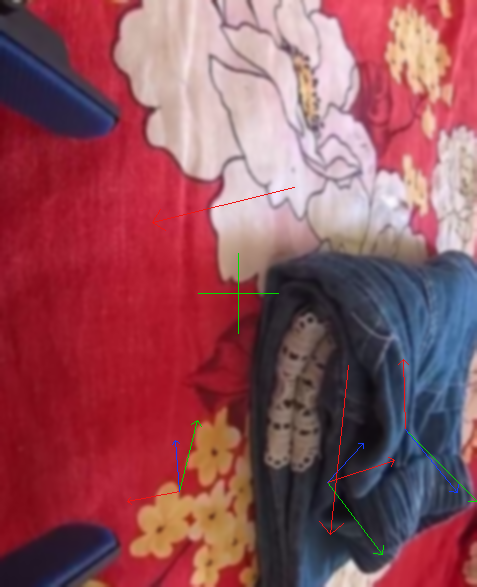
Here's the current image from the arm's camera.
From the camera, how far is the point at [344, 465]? Approximately 173 mm.
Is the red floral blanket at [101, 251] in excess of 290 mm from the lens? Nope.
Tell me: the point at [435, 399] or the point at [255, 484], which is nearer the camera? The point at [255, 484].
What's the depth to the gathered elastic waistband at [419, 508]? Approximately 195 mm.
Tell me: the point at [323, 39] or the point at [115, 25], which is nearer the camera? The point at [115, 25].
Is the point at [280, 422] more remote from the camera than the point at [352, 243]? Nope.
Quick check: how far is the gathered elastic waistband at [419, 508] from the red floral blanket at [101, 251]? Approximately 178 mm.
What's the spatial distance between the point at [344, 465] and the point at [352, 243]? Approximately 104 mm.
